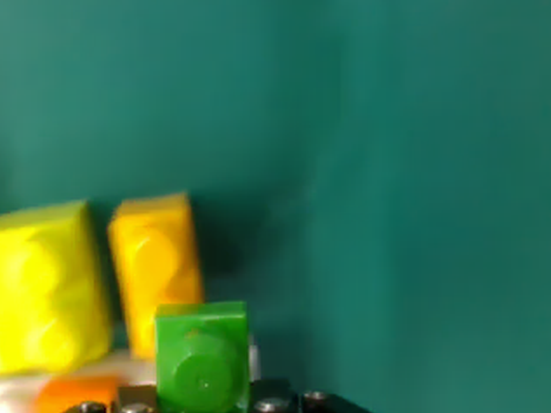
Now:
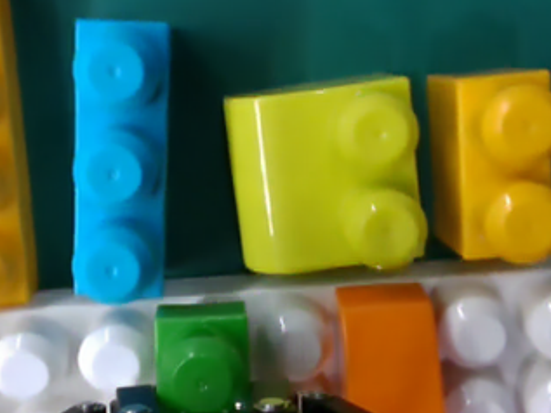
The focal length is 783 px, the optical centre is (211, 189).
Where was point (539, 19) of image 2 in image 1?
[204, 152]
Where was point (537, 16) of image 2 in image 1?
[202, 149]
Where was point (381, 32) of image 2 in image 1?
[77, 168]
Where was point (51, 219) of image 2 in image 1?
out of view
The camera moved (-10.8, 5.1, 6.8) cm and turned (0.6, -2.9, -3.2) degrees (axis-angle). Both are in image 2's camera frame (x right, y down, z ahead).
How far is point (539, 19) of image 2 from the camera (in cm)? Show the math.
Match in image 1: (204, 152)
Lens distortion: small
Corrected for the turn = (204, 152) rotated by (-0.6, 2.9, 3.2) degrees = (245, 161)
Parallax in x = 245 - 539 = -294 px
Pixels from centre = 245 - 211 = 34 px
Depth = (focal length * move right - pixels from centre * move ahead) / parallax = (783 * (-10.8) - 34 * 6.8) / (-294) = (-8456.4 - 231.2) / (-294) = -8687.6 / (-294) = 29.5 cm
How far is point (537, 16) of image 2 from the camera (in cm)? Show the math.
Match in image 1: (202, 149)
Lens distortion: small
Corrected for the turn = (202, 149) rotated by (-0.6, 2.9, 3.2) degrees = (244, 158)
Parallax in x = 244 - 537 = -293 px
Pixels from centre = 244 - 211 = 33 px
Depth = (focal length * move right - pixels from centre * move ahead) / parallax = (783 * (-10.8) - 33 * 6.8) / (-293) = (-8456.4 - 224.4) / (-293) = -8680.8 / (-293) = 29.6 cm
